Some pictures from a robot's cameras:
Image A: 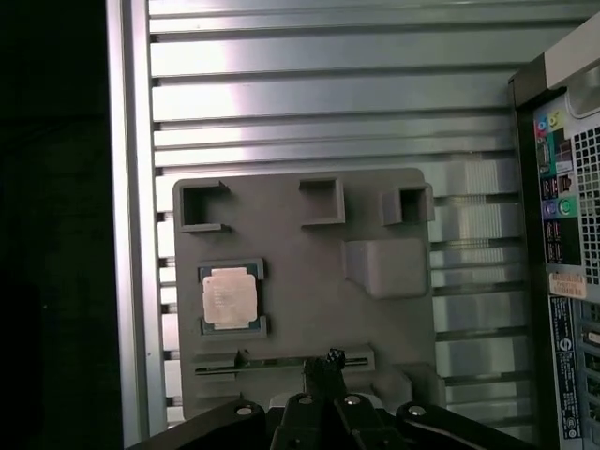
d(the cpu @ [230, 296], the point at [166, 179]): 11.8 centimeters.
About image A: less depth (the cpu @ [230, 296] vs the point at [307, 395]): The point at [307, 395].
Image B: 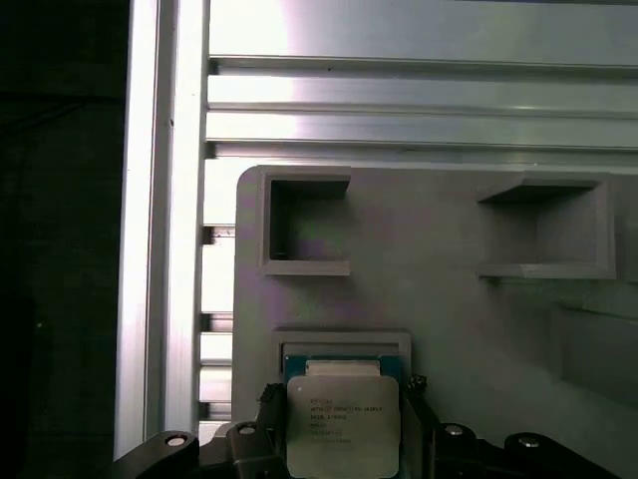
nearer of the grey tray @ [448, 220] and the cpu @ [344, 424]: The cpu.
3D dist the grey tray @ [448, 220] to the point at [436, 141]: 4.0 centimeters.
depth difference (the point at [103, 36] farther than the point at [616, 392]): 89.4 centimeters.
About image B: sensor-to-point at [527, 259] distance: 17.6 centimeters.
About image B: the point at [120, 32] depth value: 103.3 centimeters.
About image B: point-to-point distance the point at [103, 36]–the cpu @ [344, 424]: 122.8 centimeters.
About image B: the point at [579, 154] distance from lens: 18.8 centimeters.
